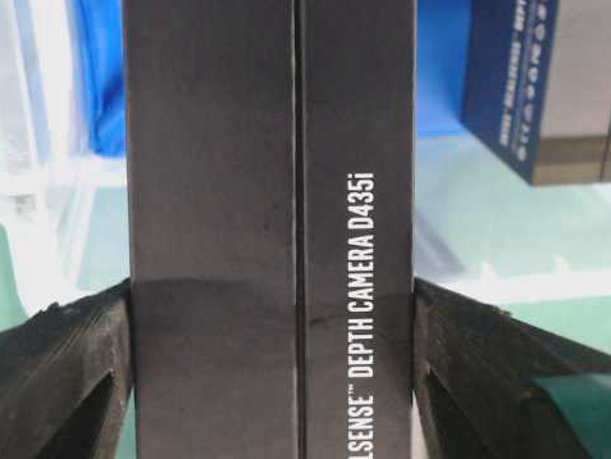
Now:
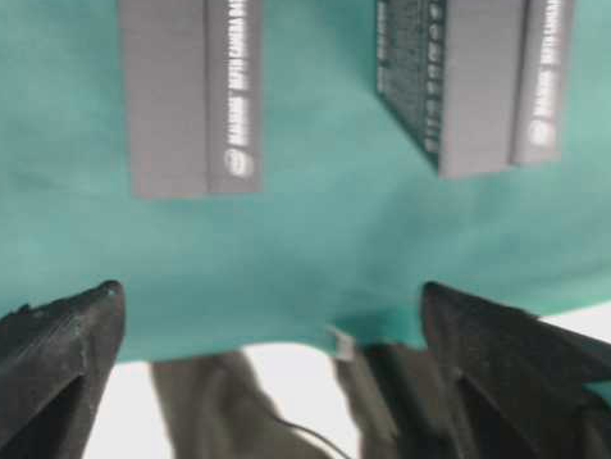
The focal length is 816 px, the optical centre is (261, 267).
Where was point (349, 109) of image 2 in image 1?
hidden
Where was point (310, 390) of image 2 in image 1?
out of view
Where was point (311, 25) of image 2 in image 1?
hidden
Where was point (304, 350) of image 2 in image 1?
out of view
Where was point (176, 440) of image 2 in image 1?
out of view
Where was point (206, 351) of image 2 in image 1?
out of view
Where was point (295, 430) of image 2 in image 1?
out of view
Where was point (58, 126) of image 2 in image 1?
hidden
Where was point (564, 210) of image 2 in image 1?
out of view
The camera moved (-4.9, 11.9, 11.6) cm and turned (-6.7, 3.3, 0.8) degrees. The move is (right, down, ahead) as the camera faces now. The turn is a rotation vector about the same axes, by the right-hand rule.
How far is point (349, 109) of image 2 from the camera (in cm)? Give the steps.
Match in image 1: hidden, so can't triangulate
Estimated depth ~ 42.2 cm
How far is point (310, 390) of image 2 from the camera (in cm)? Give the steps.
Match in image 1: out of view, so can't triangulate
Estimated depth ~ 51.4 cm
